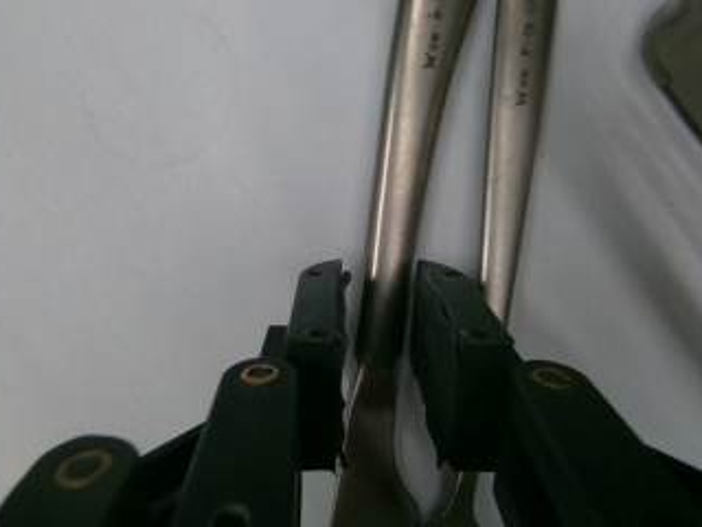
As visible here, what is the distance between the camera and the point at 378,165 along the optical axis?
0.108m

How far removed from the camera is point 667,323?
107 mm

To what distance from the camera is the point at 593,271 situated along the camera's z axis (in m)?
0.107

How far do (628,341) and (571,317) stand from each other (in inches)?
0.53

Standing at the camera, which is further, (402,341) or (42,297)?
(42,297)

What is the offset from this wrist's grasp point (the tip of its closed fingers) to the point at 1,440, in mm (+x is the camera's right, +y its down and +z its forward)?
(-90, 37, 0)

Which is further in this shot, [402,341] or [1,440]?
[1,440]

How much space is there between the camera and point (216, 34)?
10.9 cm

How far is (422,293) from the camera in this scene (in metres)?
0.085

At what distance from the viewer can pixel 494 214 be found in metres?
0.106

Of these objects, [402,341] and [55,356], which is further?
[55,356]

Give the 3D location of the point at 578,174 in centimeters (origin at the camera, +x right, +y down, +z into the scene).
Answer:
(5.0, -2.0, 10.7)

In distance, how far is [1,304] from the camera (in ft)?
0.368

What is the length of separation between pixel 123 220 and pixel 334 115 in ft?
0.182

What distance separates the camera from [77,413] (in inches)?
4.41

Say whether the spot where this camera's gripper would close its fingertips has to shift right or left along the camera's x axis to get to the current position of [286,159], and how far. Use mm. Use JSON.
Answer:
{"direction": "left", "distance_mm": 19}

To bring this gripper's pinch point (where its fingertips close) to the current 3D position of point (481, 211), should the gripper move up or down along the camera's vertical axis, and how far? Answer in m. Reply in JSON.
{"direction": "up", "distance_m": 0.018}

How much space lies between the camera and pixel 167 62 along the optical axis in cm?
11.0

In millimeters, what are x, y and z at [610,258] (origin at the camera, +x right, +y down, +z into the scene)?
(57, -1, 107)

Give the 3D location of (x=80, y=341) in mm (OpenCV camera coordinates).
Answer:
(-65, 19, 112)

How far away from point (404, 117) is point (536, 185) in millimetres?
33

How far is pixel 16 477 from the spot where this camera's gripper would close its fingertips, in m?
0.098

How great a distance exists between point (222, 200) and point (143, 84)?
0.111ft

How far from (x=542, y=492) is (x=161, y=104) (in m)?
0.107
